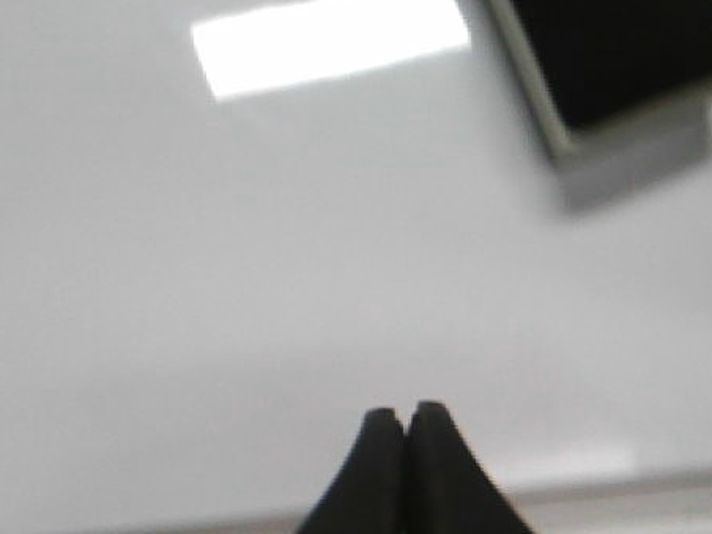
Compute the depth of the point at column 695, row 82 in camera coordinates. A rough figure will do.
21 centimeters

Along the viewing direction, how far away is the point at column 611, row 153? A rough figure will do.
23 centimeters

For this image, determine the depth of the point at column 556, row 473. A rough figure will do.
21 centimeters

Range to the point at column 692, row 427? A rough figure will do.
21 centimeters

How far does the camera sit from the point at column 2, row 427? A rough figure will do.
23 centimeters

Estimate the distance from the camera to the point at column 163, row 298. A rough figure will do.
24 centimeters

